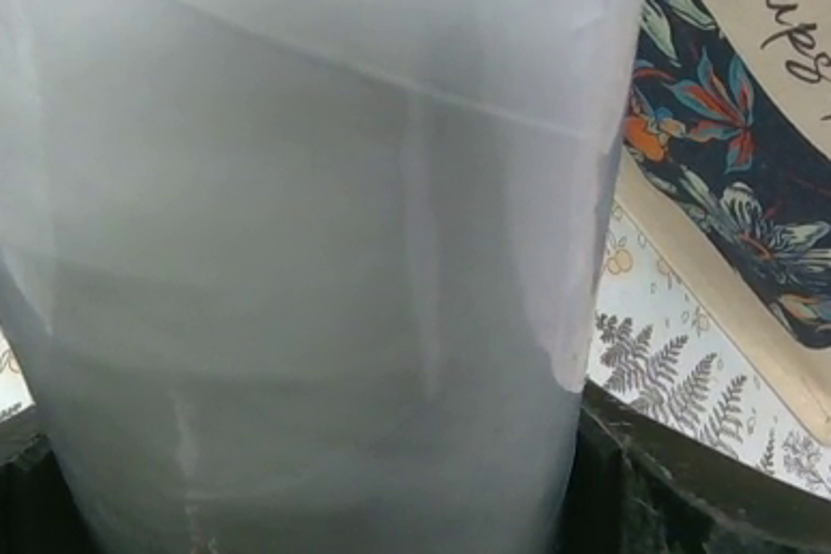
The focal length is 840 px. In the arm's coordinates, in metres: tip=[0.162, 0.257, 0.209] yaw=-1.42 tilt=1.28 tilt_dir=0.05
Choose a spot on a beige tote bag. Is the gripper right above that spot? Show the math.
Beige tote bag: pixel (817, 172)
Going straight down, the gripper lands at: (327, 367)
Offset right in the picture: about 0.198 m
Offset up in the picture: about 0.100 m
Picture right, in the arm's axes = (cos(yaw), sin(yaw)) = (cos(-1.42), sin(-1.42)) = (0.150, -0.989)
Picture up, in the arm's axes = (-sin(yaw), cos(yaw)) = (0.989, 0.150)
Move = offset right * picture right + offset up * picture up = 0.198 * (0.150, -0.989) + 0.100 * (0.989, 0.150) = (0.129, -0.181) m
Target = tip + move = (0.162, 0.257) + (0.129, -0.181) = (0.291, 0.076) m
Length of the move = sqrt(0.129^2 + (-0.181)^2) = 0.222 m
Lined up (within 0.02 m)? 0.222 >= 0.02, so no
